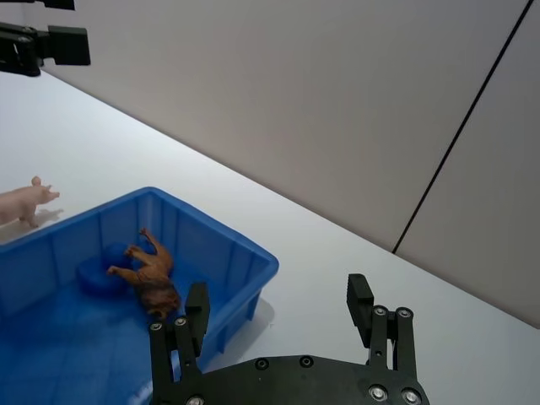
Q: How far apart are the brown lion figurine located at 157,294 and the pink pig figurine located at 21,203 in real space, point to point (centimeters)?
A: about 18.9 cm
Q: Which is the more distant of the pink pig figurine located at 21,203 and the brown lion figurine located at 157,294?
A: the pink pig figurine
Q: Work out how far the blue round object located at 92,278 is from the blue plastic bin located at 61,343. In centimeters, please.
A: about 6.1 cm
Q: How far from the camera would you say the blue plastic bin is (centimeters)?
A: about 27.6 cm
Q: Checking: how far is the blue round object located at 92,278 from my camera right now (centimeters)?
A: about 31.5 cm
